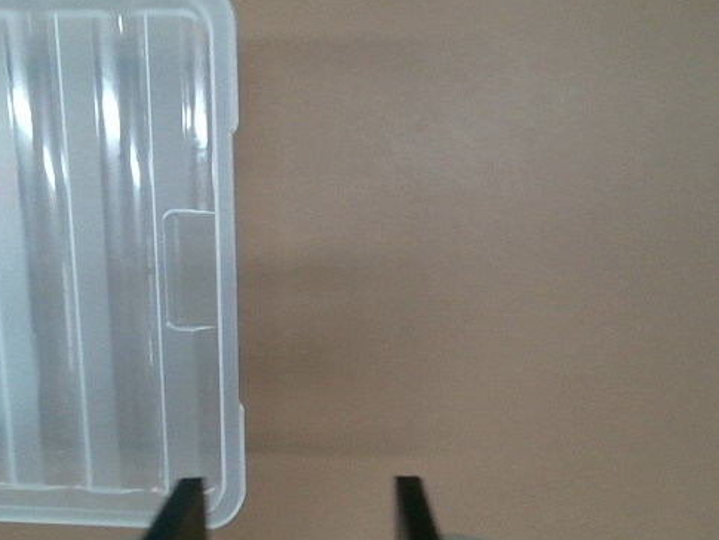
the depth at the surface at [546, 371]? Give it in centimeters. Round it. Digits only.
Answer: 59
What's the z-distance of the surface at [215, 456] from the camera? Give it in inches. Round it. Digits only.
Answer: 17
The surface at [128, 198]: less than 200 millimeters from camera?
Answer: No
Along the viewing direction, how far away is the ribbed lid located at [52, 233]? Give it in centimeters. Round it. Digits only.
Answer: 42
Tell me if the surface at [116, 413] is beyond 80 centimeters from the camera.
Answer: No
